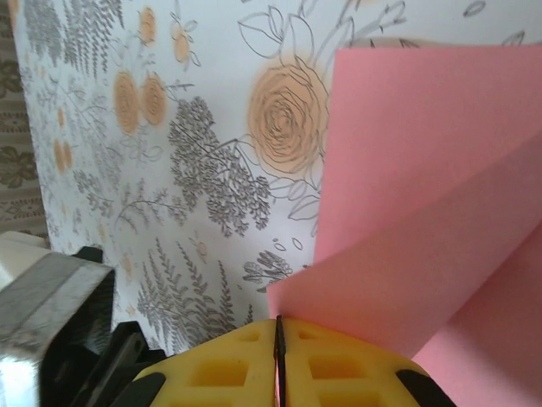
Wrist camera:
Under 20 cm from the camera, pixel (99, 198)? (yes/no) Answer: No.
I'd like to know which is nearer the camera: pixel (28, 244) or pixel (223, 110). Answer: Pixel (28, 244).
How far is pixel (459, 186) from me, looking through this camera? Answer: Approximately 8.0 cm.
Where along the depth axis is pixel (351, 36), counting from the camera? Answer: Approximately 9.9 cm.
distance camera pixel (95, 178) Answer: Approximately 30.1 cm.
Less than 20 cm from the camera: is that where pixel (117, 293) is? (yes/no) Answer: No.
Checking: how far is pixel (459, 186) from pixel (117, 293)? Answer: Approximately 30.9 cm.
